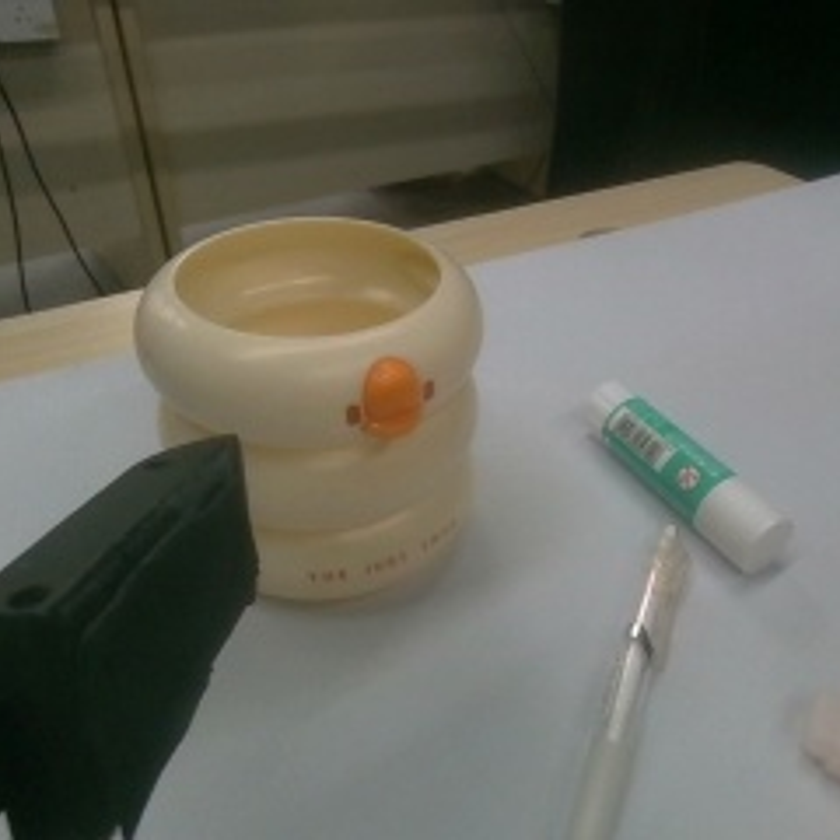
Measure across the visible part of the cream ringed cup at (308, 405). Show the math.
Physical span ≈ 12.7 cm
Edge pixels: (308, 218), (308, 600)
Span in the image = 600 − 218 = 382 px
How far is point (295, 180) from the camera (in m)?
1.546
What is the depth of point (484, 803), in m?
0.205
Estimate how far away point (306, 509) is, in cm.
22.2
